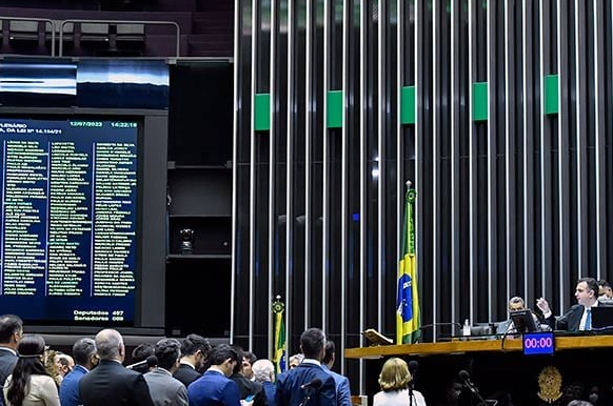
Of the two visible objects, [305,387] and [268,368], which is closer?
[305,387]

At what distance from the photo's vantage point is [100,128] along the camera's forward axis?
1739 centimetres

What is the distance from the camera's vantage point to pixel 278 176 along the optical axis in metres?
17.8

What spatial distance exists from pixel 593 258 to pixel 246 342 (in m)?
4.62

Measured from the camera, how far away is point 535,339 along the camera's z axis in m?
10.5

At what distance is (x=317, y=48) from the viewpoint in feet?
59.1

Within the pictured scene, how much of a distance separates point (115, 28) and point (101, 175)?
2.83 metres

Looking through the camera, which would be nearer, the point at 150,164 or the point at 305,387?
the point at 305,387

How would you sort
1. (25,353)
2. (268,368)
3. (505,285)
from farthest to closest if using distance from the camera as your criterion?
1. (505,285)
2. (268,368)
3. (25,353)

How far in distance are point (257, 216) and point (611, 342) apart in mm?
8380

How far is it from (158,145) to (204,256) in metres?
1.75

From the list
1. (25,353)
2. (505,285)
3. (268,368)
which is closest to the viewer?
(25,353)

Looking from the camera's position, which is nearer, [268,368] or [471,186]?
[268,368]

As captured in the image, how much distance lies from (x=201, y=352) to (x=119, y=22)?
11.3 metres

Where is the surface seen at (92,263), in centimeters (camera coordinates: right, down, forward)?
(-279, 79, 1707)

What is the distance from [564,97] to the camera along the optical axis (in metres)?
16.6

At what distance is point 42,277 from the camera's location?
55.7 feet

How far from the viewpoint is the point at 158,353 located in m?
7.50

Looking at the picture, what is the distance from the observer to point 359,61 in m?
17.8

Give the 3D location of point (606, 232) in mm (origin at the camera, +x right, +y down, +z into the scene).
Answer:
(3611, 364, 16096)

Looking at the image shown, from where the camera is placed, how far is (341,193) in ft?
57.7

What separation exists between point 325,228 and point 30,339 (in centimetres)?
1095

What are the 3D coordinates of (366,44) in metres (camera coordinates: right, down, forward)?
(0.80, -2.12, 17.80)
